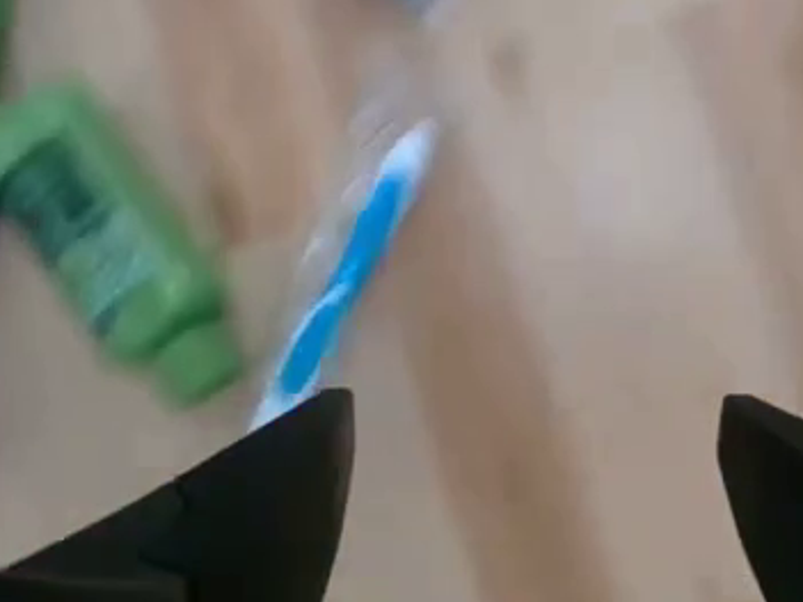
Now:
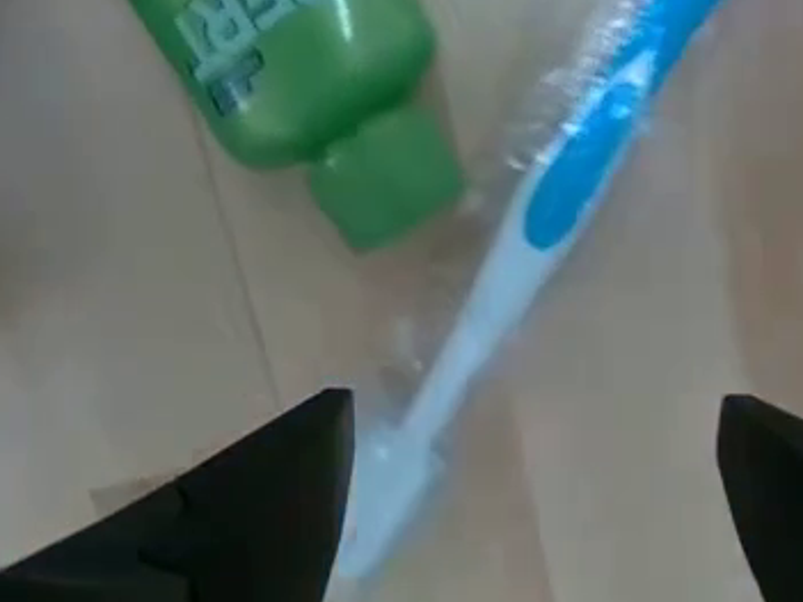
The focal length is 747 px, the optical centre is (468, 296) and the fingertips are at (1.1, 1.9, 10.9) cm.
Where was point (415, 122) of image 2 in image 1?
[208, 332]
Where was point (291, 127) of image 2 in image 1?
[142, 339]
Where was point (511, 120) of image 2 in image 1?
[273, 337]
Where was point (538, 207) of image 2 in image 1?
[282, 376]
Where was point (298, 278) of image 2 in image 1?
[159, 432]
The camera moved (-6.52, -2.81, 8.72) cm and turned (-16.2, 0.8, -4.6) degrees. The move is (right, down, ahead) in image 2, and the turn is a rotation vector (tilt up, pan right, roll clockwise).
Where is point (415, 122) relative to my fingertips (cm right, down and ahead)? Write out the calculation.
Match in image 1: (208, 332)
Lens distortion: small
With the camera's turn undone = (208, 332) rotated by (16.2, -0.8, 4.6) degrees = (194, 95)
Shift in x = 194 - 415 = -221 px
Pixels from centre = 194 - 468 = -274 px
Depth = (focal length · move right - pixels from centre · move ahead) / shift = (747 · (-6.52) - (-274) · 8.72) / (-221) = (-4870.44 - (-2389.28)) / (-221) = -2481.16 / (-221) = 11.2 cm
Right of the camera = (x - centre x) · depth / focal length = (415 - 468) · 11.2 / 747 = -0.8 cm
Down from the camera = (y - centre y) · depth / focal length = (122 - 296) · 11.2 / 747 = -2.6 cm
Offset = (right, down, depth) - fingertips = (-0.8, -2.6, 11.2) - (1.1, 1.9, 10.9) = (-1.9, -4.5, 0.3) cm
Between the fingers? no
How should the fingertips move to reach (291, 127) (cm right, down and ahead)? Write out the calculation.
Match in image 1: (142, 339)
Lens distortion: small
With the camera's turn undone = (142, 339) rotated by (16.2, -0.8, 4.6) degrees = (126, 96)
Shift in x = 126 - 291 = -165 px
Pixels from centre = 126 - 468 = -342 px
Depth = (focal length · move right - pixels from centre · move ahead) / shift = (747 · (-6.52) - (-342) · 8.72) / (-165) = (-4870.44 - (-2982.24)) / (-165) = -1888.2 / (-165) = 11.4 cm
Right of the camera = (x - centre x) · depth / focal length = (291 - 468) · 11.4 / 747 = -2.7 cm
Down from the camera = (y - centre y) · depth / focal length = (127 - 296) · 11.4 / 747 = -2.6 cm
Offset = (right, down, depth) - fingertips = (-2.7, -2.6, 11.4) - (1.1, 1.9, 10.9) = (-3.8, -4.5, 0.5) cm
Between the fingers? no
